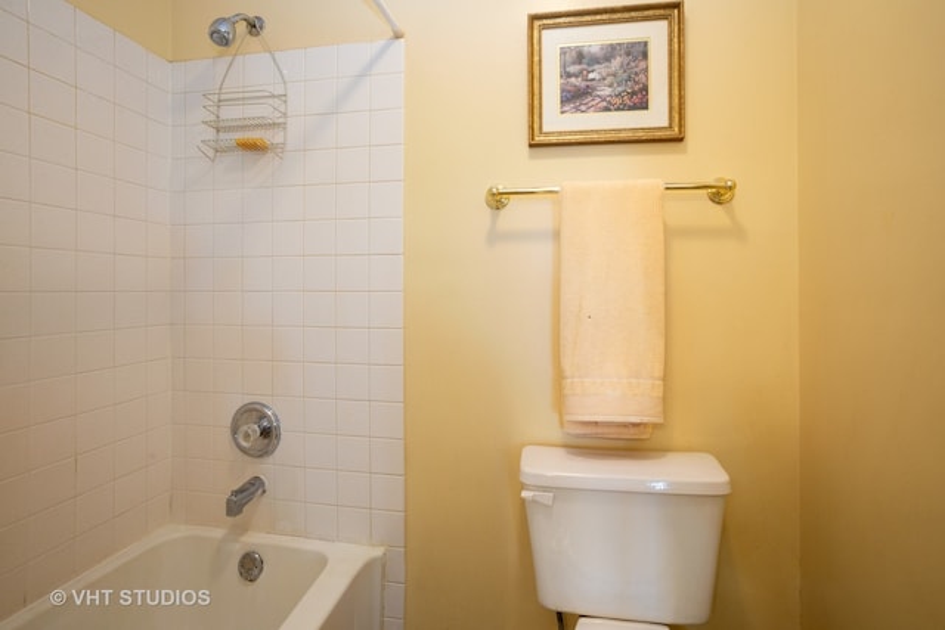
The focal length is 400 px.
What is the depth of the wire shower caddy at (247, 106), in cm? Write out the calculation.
Edge pixels: (244, 33), (244, 152)
True size ~ 36.3 cm
Size in pixels = 152 - 33 = 119 px
Depth = focal length * true size / size in pixels = 400 * 36.3 / 119 = 122.0 cm
